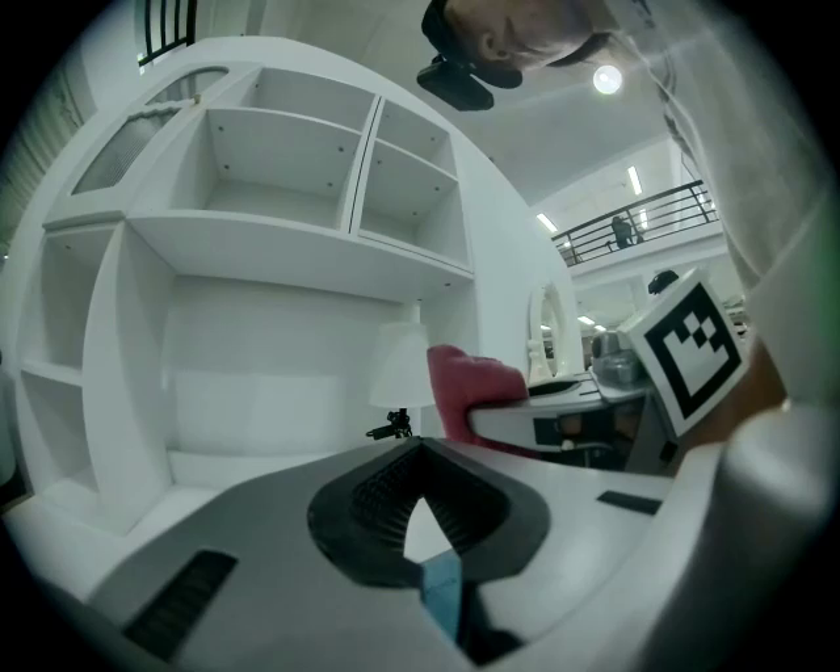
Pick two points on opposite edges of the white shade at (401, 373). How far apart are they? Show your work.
True size ≈ 15.7 cm
Endpoints: (401, 323), (401, 407)
Size in pixels = 407 - 323 = 84 px
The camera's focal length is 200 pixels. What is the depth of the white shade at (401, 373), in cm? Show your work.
Distance = focal length · true size / size in pixels = 200 · 15.7 / 84 = 37.4 cm
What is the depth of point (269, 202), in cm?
34.6
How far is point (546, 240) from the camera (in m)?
1.185
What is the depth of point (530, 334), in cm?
82.0
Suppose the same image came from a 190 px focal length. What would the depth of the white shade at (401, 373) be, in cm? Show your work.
Distance = focal length · true size / size in pixels = 190 · 15.7 / 84 = 35.5 cm
